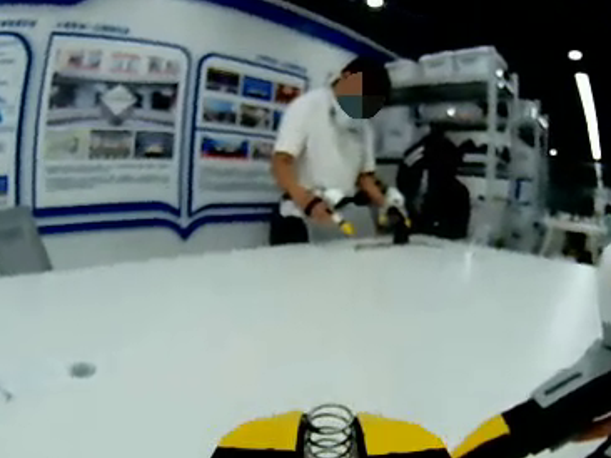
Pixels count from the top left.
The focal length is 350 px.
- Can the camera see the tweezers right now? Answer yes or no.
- no
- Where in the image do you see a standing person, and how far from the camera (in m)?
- column 323, row 162, 1.5 m
